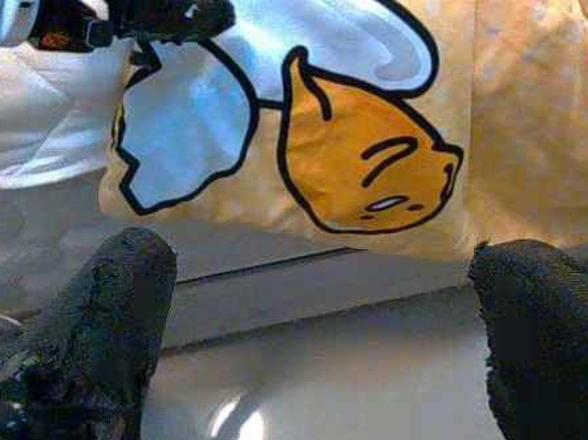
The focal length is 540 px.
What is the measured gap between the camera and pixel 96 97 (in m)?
0.323

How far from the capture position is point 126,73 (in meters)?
0.310

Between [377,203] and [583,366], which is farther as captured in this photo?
[377,203]

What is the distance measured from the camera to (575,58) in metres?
0.335

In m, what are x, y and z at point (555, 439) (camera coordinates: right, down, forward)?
(0.037, 0.031, 0.077)

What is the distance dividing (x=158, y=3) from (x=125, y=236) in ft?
0.631

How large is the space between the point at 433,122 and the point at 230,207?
0.491 feet

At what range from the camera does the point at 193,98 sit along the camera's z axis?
1.038 ft

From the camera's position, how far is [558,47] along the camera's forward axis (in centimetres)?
33.0

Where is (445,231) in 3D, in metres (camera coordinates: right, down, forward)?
(0.123, 0.009, 0.435)

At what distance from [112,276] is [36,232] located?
391 millimetres

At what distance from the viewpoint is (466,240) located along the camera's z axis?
18.10 inches

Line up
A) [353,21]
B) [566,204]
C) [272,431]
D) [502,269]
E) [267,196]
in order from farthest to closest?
[272,431], [566,204], [267,196], [353,21], [502,269]

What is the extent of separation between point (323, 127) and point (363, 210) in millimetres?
82

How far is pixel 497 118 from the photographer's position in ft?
1.212

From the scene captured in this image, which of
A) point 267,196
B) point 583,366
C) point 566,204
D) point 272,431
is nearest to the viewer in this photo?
point 583,366

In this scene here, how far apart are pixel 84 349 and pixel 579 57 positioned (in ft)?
1.181

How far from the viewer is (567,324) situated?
0.244 ft

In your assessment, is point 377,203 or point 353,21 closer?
point 353,21

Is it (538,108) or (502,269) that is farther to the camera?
(538,108)

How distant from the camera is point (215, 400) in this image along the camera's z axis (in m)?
0.788

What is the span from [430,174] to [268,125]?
120 millimetres

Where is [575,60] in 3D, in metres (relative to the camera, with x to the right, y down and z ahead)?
(0.178, -0.101, 0.336)
